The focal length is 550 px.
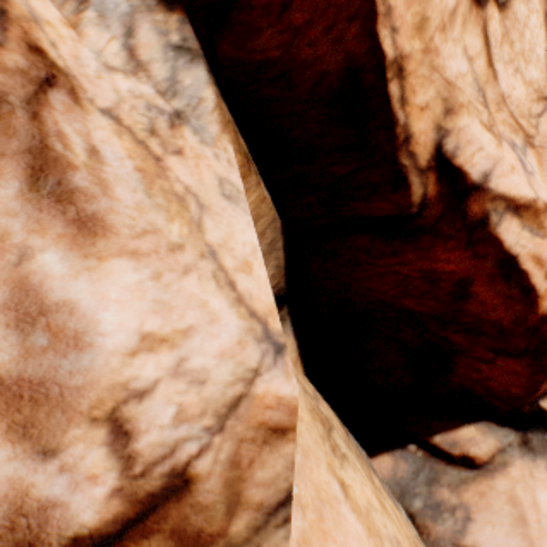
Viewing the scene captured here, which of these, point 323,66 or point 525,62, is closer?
point 323,66

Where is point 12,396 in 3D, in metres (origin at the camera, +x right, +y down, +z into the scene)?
(-1.60, 0.74, 3.92)

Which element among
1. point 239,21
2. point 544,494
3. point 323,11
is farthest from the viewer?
point 544,494

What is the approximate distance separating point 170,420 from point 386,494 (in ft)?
14.0

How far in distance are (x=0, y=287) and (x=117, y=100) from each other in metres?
1.94

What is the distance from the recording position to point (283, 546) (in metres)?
4.39

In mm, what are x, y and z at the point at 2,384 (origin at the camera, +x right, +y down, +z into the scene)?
(-1659, 663, 3903)

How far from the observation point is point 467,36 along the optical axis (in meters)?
6.68

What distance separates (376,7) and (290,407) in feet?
13.3

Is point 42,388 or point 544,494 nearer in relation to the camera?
point 42,388

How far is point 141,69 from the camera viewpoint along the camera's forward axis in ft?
17.5

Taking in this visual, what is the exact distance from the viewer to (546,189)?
23.5 feet

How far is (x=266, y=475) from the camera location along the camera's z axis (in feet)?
14.7

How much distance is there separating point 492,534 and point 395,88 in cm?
622

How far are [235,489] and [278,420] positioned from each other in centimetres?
57

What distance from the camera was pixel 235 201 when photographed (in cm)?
527

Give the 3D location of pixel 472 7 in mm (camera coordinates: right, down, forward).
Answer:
(2646, -3553, 6636)

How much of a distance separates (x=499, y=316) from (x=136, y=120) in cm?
503

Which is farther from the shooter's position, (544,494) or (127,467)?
(544,494)

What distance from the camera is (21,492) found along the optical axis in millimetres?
3903

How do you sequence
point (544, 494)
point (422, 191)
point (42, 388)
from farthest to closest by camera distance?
point (544, 494) > point (422, 191) > point (42, 388)

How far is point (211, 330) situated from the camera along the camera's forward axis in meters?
4.47

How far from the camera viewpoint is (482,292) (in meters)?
6.84
